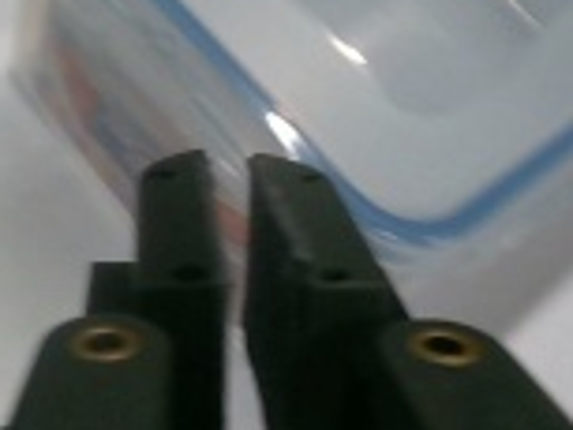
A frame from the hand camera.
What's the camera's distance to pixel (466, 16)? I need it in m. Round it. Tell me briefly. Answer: Approximately 0.19 m.
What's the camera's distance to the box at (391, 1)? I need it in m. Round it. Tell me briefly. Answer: Approximately 0.18 m.
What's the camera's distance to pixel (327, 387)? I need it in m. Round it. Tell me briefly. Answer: Approximately 0.08 m.
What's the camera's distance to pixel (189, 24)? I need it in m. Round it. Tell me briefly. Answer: Approximately 0.16 m.
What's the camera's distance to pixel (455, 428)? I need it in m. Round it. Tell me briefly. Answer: Approximately 0.07 m.
